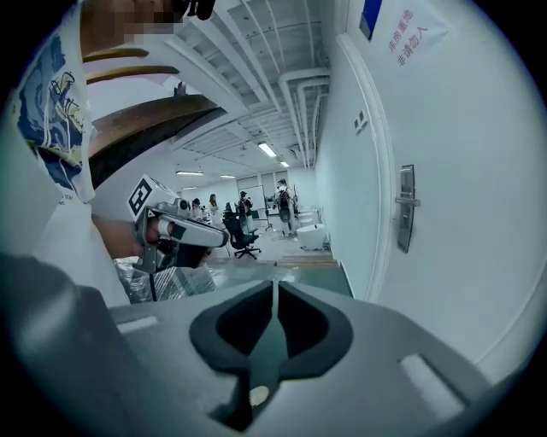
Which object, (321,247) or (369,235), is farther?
(321,247)

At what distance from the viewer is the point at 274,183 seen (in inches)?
164.44

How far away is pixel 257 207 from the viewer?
4.12 m

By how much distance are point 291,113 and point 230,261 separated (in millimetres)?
2468

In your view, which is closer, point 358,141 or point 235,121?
point 358,141

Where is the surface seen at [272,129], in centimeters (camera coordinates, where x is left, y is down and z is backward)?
(4.1, -184.1, -239.1)

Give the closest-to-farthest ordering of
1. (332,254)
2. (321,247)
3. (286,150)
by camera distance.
(332,254) → (321,247) → (286,150)

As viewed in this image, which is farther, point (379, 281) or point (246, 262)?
point (246, 262)

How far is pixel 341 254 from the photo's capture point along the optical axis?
1482 mm

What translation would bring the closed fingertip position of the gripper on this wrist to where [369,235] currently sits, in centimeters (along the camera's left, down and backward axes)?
(-59.0, 5.6, -57.4)

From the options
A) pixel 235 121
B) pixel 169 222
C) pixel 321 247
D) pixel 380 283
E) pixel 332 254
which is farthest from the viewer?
pixel 321 247

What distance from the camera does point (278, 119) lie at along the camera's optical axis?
203.7 centimetres

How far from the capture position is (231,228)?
2.32m

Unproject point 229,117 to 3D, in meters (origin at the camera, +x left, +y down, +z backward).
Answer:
(0.621, -1.392, -1.478)

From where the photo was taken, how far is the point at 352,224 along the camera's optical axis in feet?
3.40

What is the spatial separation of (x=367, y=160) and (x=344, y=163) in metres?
0.51

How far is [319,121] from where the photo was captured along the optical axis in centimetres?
199.8

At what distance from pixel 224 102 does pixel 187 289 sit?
1.89 m

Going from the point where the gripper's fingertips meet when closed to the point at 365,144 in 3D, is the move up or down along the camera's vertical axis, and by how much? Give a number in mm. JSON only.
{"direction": "up", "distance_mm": 476}

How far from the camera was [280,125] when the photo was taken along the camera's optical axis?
2.29 meters

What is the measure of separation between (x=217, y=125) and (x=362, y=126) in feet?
6.24

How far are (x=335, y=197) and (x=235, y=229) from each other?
175.8 cm

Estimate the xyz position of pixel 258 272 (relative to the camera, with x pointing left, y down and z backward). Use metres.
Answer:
(0.217, 0.770, -1.703)

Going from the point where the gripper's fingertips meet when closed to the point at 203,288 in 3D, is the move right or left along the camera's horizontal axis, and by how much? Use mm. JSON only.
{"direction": "left", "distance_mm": 530}

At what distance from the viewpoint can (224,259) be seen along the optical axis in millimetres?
2213

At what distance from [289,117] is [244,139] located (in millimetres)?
1010

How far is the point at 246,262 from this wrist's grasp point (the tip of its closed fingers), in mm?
2098
